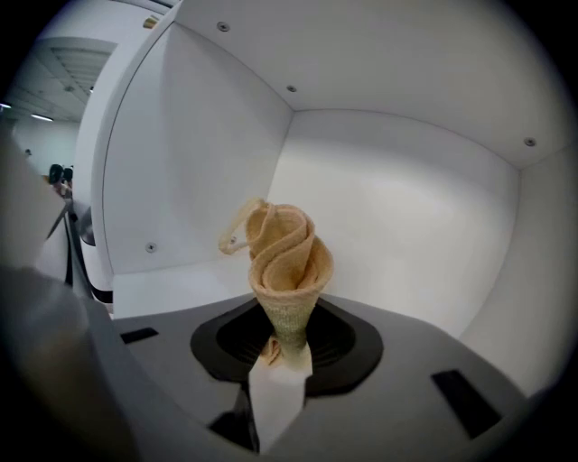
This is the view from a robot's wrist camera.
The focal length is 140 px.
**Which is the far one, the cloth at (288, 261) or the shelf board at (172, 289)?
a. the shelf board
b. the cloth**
a

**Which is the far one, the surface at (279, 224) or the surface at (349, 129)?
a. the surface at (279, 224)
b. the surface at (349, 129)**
b

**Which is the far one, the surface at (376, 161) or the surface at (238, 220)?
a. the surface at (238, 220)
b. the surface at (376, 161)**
a

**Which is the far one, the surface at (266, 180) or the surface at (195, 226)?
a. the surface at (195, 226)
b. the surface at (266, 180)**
b

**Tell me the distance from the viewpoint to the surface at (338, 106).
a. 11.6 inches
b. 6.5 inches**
b

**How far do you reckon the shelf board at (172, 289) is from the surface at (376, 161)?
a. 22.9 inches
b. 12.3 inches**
b

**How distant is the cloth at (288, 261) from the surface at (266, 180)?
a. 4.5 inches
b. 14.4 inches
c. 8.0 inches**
c

